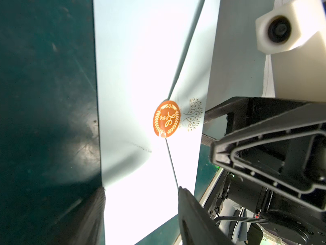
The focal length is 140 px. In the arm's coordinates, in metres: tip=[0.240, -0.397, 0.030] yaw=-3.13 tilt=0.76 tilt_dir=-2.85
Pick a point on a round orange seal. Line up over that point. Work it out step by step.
Round orange seal: pixel (166, 118)
Where the gripper would land: (126, 180)
Offset right in the image ≈ 0.044 m
Offset up in the image ≈ 0.040 m
Image right, in the arm's axes = (cos(yaw), sin(yaw)) = (cos(-3.13), sin(-3.13)) = (-1.000, -0.012)
Image up, in the arm's axes = (-sin(yaw), cos(yaw)) = (0.012, -1.000)
Move = offset right × image right + offset up × image up = 0.044 × (-1.000, -0.012) + 0.040 × (0.012, -1.000) = (-0.044, -0.041) m
Goal = tip + move = (0.240, -0.397) + (-0.044, -0.041) = (0.196, -0.438) m
Length of the move = √((-0.044)² + (-0.041)²) = 0.060 m
Lined up to begin with (within 0.02 m)? 0.060 ≥ 0.02, so no
